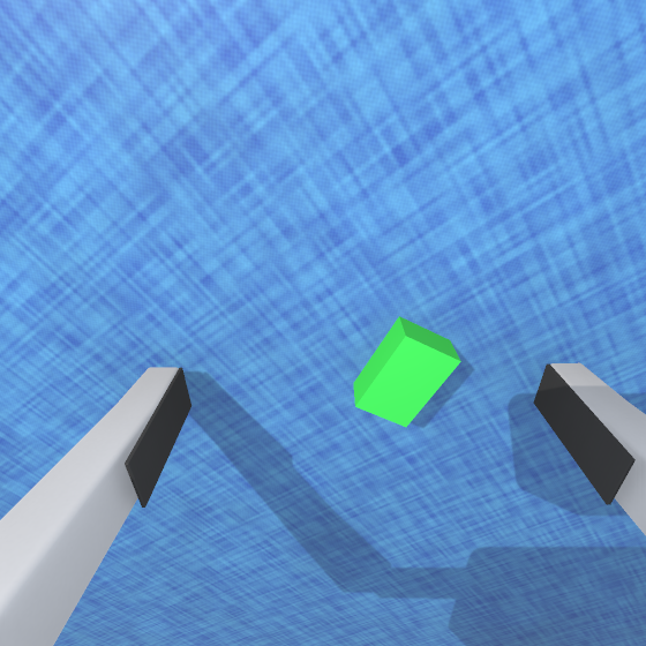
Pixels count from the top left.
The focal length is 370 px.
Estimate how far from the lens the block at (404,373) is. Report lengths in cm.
~10.3 cm.
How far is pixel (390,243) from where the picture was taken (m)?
~0.096 m.
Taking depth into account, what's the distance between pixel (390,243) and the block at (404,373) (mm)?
~35 mm.
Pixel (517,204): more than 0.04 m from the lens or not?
Yes.
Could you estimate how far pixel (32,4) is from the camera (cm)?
~7.4 cm.
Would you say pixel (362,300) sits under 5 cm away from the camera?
No.
